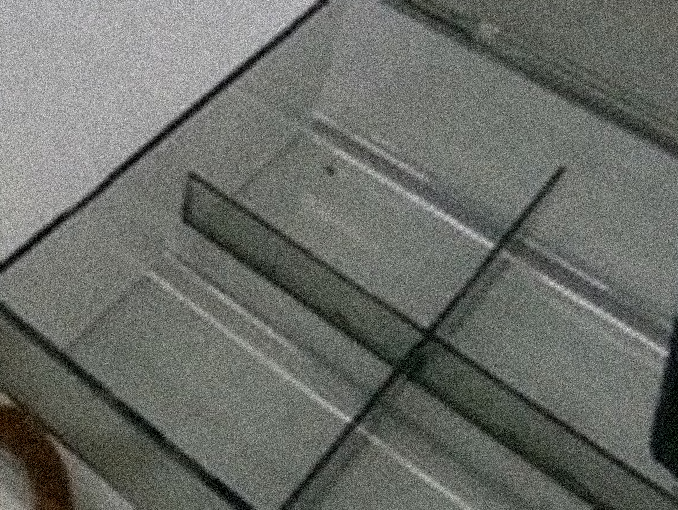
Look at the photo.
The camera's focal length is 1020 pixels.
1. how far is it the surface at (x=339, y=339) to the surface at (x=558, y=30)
12.9 cm
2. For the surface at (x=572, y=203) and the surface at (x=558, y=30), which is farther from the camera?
the surface at (x=558, y=30)
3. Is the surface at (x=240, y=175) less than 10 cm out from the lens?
no
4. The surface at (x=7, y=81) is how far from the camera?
25.8 cm
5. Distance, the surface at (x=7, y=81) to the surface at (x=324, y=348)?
11.1 cm
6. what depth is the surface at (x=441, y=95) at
24.9 cm
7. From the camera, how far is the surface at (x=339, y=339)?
22.8 cm
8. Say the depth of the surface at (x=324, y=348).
22.6 cm
